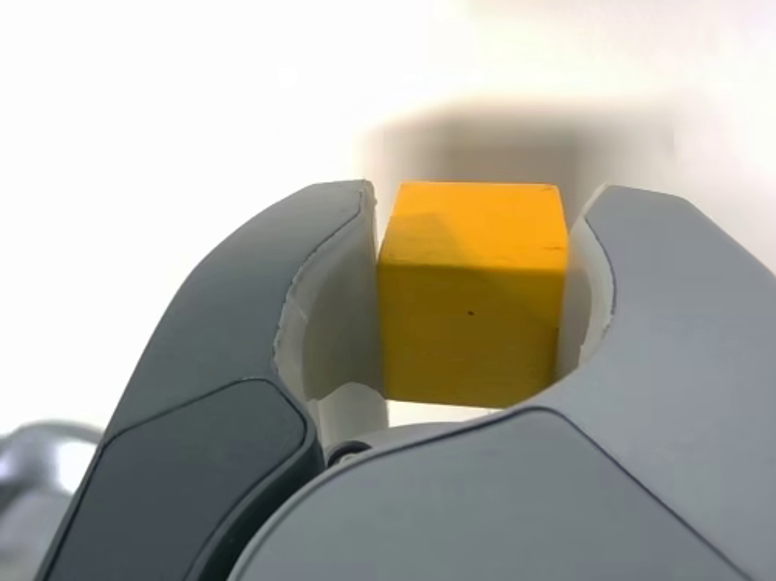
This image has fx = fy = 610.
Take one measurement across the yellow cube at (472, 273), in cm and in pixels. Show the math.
True size ≈ 5.1 cm
Edge pixels: (468, 405), (475, 182)
Size in the image = sqrt((475 - 468)^2 + (405 - 182)^2) = 223 px
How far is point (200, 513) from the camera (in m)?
0.063
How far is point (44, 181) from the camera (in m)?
0.238
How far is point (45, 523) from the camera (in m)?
0.290
